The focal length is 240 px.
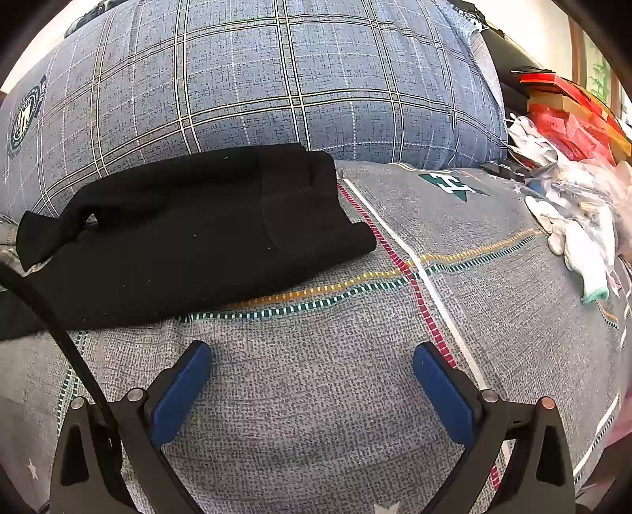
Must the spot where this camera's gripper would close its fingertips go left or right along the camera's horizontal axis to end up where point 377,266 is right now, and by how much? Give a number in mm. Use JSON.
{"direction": "right", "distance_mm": 40}

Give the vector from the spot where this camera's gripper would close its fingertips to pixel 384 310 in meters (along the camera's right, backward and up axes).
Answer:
(0.038, -0.001, 0.014)

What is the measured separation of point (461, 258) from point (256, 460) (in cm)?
18.1

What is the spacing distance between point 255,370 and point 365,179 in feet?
0.739

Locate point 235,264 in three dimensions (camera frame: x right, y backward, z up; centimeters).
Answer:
(-4.5, -13.6, 0.3)

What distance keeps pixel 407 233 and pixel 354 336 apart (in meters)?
0.100

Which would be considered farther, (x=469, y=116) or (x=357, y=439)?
(x=469, y=116)

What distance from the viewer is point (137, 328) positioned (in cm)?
11.3

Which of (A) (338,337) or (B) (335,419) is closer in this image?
(B) (335,419)

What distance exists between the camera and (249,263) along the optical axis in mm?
137

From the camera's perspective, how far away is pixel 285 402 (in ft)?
0.316

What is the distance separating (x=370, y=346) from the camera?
0.116m

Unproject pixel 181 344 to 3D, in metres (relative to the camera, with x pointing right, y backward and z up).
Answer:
(-0.069, -0.110, -0.039)

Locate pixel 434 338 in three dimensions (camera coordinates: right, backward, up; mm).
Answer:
(66, -117, -37)

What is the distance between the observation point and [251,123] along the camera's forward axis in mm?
283

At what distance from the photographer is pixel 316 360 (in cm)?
11.1

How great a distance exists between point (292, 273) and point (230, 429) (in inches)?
3.43

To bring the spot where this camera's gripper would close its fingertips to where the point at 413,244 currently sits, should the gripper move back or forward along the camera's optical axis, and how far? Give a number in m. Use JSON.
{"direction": "forward", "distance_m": 0.039}

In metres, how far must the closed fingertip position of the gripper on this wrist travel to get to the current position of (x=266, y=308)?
0.031

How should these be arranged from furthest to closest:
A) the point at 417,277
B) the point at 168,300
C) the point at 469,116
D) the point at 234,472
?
the point at 469,116, the point at 417,277, the point at 168,300, the point at 234,472

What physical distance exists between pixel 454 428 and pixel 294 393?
0.069m

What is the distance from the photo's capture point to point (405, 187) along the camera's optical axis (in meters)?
0.240

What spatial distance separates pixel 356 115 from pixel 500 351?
13.56 inches

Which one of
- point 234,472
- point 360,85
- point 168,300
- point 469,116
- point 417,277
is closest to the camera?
point 234,472

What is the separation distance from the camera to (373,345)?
0.116m

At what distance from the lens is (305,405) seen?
96 mm

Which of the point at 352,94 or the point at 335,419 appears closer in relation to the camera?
the point at 335,419
